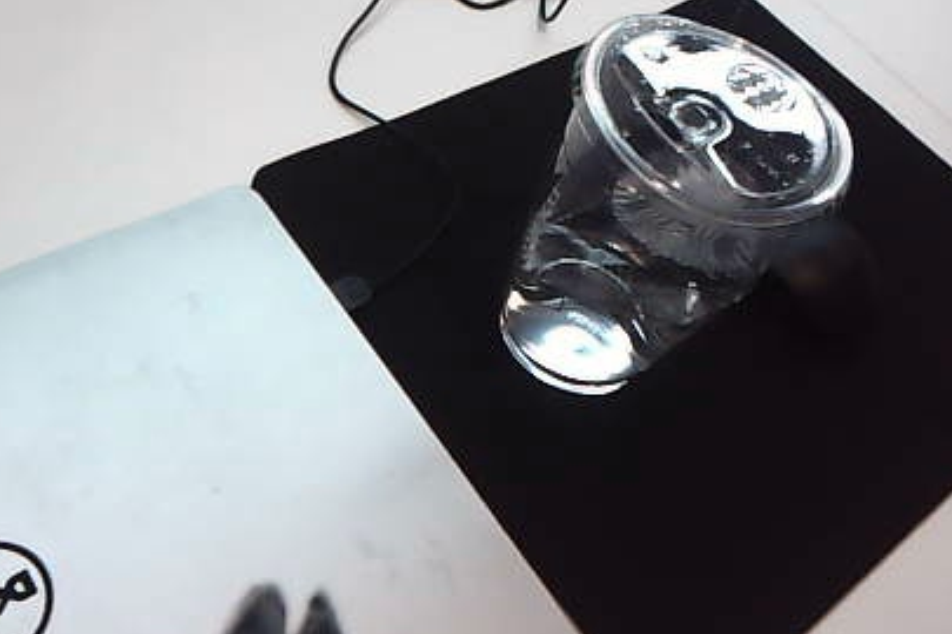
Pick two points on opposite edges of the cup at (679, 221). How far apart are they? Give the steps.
True size: about 8.2 cm
Edges: (551, 181), (777, 252)
Size in the image = sqrt((777 - 551)^2 + (252 - 181)^2) = 237 px
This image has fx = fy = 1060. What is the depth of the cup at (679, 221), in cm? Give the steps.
Depth = focal length * true size / size in the image = 1060 * 8.2 / 237 = 36.7 cm
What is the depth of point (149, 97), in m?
0.509
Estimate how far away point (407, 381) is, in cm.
43.4
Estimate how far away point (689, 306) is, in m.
0.397
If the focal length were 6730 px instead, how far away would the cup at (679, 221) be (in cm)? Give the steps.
Depth = focal length * true size / size in the image = 6730 * 8.2 / 237 = 232.9 cm
